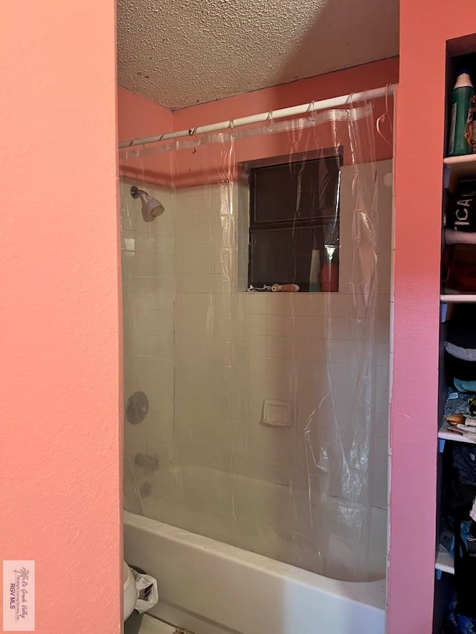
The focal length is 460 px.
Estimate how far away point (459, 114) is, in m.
1.249
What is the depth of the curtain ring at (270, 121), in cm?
181.1
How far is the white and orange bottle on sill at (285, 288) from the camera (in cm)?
218.6
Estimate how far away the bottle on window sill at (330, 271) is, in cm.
204.7
